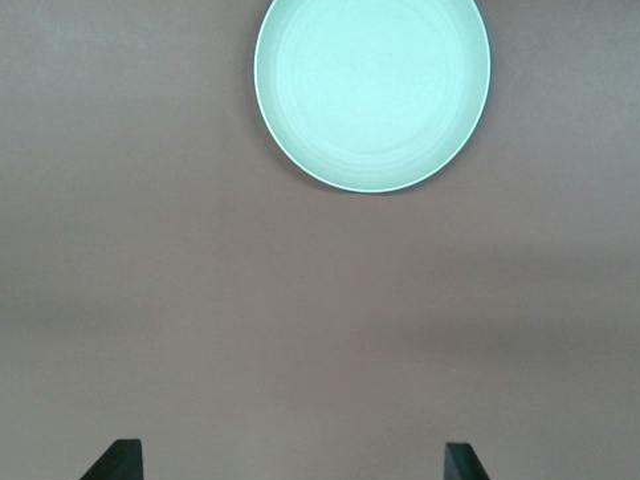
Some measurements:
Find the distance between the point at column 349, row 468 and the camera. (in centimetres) 61.6 centimetres
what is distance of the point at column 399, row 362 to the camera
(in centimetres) 58.5 centimetres
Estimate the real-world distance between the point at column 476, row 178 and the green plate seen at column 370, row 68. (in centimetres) 15.7 centimetres
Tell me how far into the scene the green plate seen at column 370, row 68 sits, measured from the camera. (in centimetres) 51.5 centimetres
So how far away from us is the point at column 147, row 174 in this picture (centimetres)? 54.3 centimetres
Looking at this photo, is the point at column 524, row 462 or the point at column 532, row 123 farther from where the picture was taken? the point at column 524, row 462
